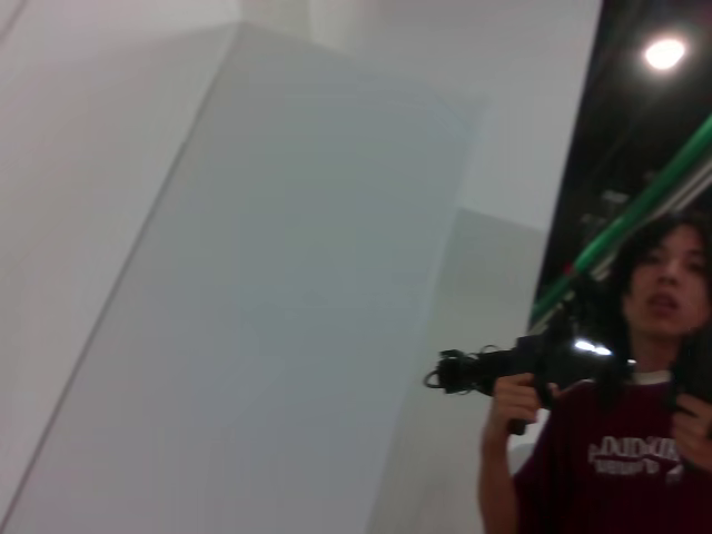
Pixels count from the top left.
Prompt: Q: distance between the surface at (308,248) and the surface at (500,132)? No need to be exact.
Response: about 140 cm

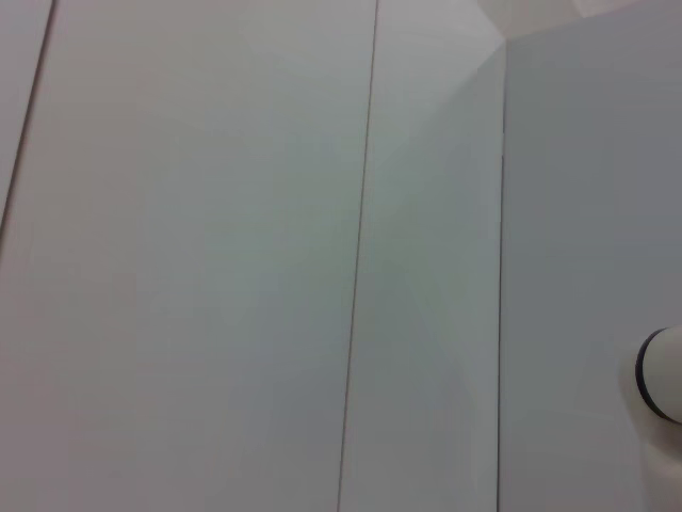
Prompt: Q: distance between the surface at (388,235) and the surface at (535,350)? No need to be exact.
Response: about 36 cm

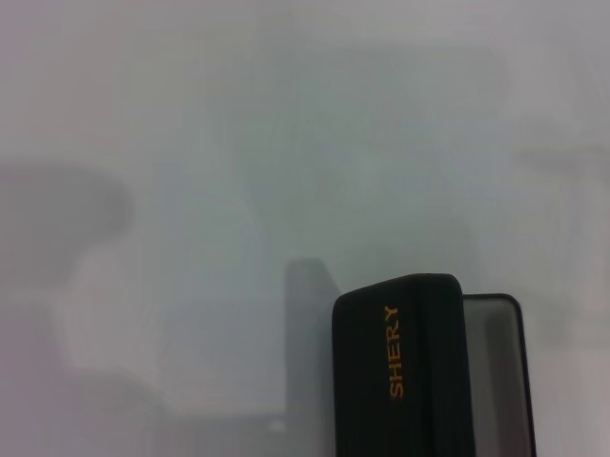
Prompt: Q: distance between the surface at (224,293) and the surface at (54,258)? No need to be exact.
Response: about 7 cm

